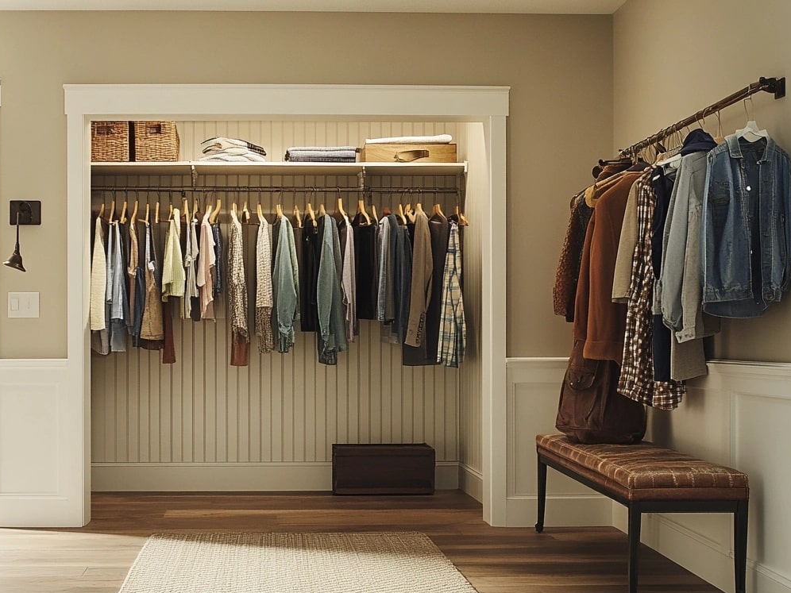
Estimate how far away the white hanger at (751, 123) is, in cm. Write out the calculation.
Endpoints: (743, 99), (761, 138)
True span ≈ 13.8 cm
Span in pixels = √((761 - 743)² + (138 - 99)²) = 43 px
Focal length ≈ 850 px
Distance = focal length × true span / span in pixels = 850 × 13.8 / 43 = 272.8 cm
